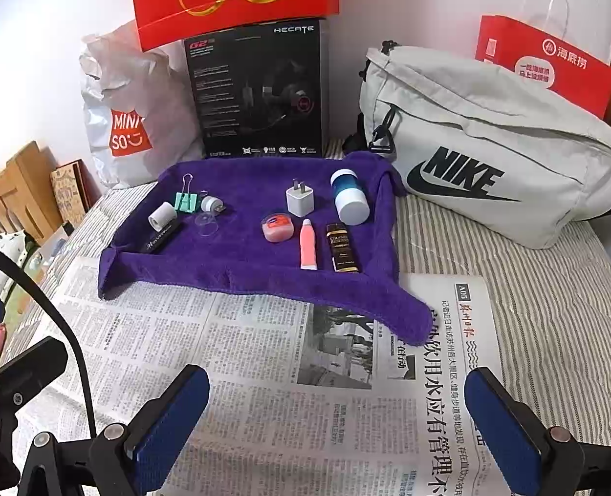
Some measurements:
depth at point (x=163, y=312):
11.3 in.
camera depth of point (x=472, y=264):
11.7 in.
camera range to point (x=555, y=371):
7.5 in.
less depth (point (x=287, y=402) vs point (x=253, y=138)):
Point (x=287, y=402).
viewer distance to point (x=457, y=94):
12.0 in.
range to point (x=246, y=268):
10.6 in.
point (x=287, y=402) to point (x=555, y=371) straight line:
9.8 in.
